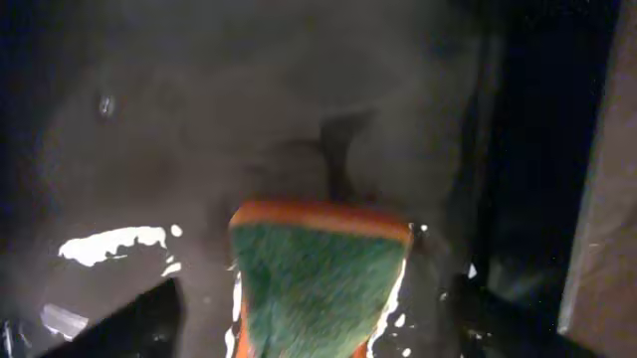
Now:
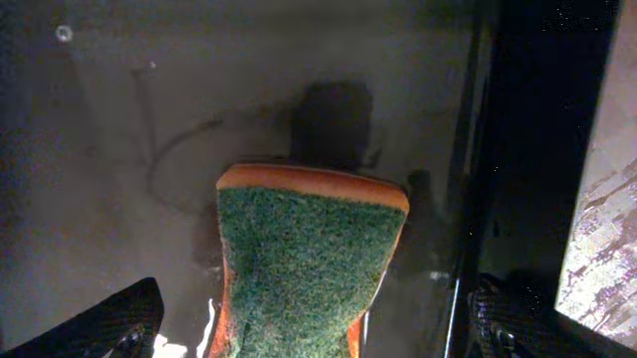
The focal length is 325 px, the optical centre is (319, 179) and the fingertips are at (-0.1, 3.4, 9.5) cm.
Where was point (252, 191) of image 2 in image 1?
[262, 228]
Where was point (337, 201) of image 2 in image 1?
[342, 235]
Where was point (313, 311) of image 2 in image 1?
[322, 339]
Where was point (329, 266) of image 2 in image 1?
[336, 297]
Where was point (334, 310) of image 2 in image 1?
[342, 339]
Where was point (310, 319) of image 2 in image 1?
[320, 347]
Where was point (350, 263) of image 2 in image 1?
[356, 294]
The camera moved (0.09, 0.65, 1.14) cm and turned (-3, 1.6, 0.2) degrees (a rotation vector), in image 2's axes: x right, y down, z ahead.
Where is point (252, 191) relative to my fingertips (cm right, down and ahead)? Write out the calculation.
Same point in image 1: (262, 228)
Lens distortion: small
Without the rotation = (262, 228) rotated by (3, -1.6, -0.2) degrees = (253, 211)
Parallax in y = 211 - 191 = 20 px
Pixels from centre = 211 - 179 = 32 px
Depth = (focal length * move down - pixels from centre * move ahead) / parallax = (325 * 0.65 - 32 * 1.14) / 20 = (211.25 - 36.48) / 20 = 174.77 / 20 = 8.7 cm
Right of the camera = (x - centre x) * depth / focal length = (252 - 319) * 8.7 / 325 = -1.8 cm
Down from the camera = (y - centre y) * depth / focal length = (191 - 179) * 8.7 / 325 = 0.3 cm
From the fingertips = (right, down, depth) - fingertips = (-1.8, 0.3, 8.7) - (-0.1, 3.4, 9.5) = (-1.7, -3.1, -0.8) cm
Between the fingers? no
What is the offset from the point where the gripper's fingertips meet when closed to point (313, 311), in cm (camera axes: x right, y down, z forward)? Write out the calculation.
Same point in image 1: (322, 339)
Lens distortion: small
Without the rotation = (322, 339) rotated by (3, -1.6, -0.2) degrees = (313, 318)
Parallax in y = 318 - 311 = 7 px, too small to triangulate
Depth ~ 9.3 cm
Right of the camera = (x - centre x) * depth / focal length = (313 - 319) * 9.3 / 325 = -0.2 cm
Down from the camera = (y - centre y) * depth / focal length = (311 - 179) * 9.3 / 325 = 3.8 cm
From the fingertips = (right, down, depth) - fingertips = (-0.2, 3.8, 9.3) - (-0.1, 3.4, 9.5) = (-0.1, 0.4, -0.2) cm
Between the fingers? yes
